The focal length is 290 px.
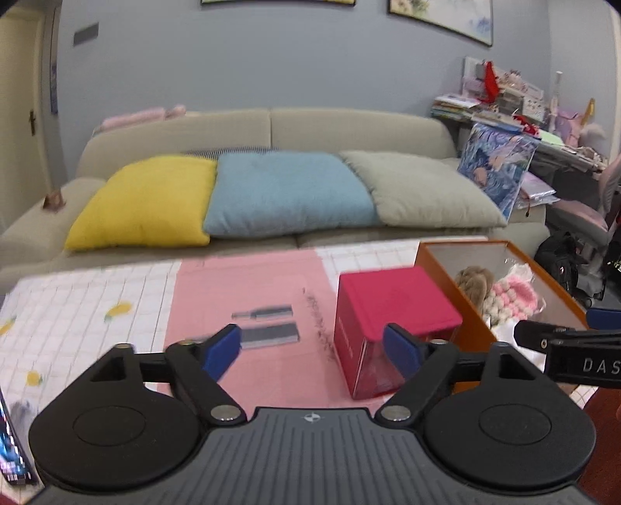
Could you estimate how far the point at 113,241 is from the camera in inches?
22.82

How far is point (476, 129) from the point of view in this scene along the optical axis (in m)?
0.931

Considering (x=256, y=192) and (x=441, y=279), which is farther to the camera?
(x=256, y=192)

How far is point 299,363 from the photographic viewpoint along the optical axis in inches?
14.61

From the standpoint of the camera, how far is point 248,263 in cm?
56.9

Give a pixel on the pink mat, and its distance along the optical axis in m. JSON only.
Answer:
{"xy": [248, 280], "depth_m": 0.521}

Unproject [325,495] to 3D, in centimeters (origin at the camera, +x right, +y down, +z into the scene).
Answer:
(0.2, 4.0, 3.7)

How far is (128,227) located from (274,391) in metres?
0.510

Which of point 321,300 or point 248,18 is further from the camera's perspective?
point 248,18

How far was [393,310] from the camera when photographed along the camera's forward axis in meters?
0.295

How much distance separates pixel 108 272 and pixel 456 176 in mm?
1015

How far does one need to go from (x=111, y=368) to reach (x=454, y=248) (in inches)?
19.00

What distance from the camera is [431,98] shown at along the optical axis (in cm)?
140.1

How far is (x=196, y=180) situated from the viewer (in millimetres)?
711

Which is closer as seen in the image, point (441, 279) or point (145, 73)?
point (441, 279)

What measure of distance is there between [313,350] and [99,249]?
60.6 cm

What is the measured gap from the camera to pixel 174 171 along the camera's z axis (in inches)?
28.46

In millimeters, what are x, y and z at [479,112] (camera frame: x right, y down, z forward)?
(829, -730, 1122)
